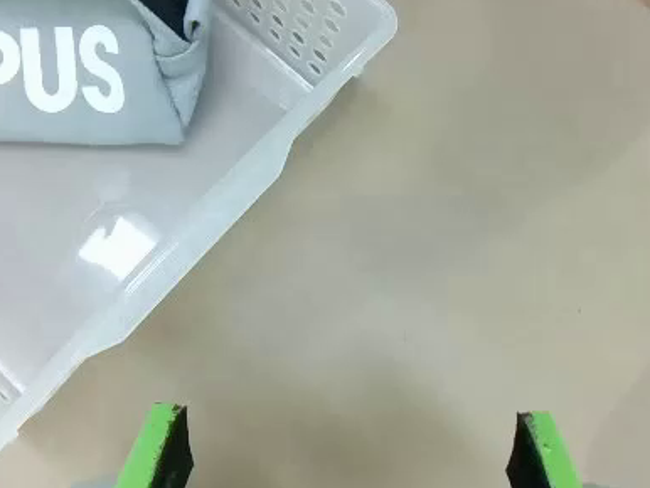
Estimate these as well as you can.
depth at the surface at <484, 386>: 24.5 cm
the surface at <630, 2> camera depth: 28.2 cm
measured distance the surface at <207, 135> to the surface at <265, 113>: 2.7 cm
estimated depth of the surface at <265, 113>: 26.5 cm
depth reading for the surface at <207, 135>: 25.7 cm
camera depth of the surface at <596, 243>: 25.7 cm
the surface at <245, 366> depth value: 24.3 cm
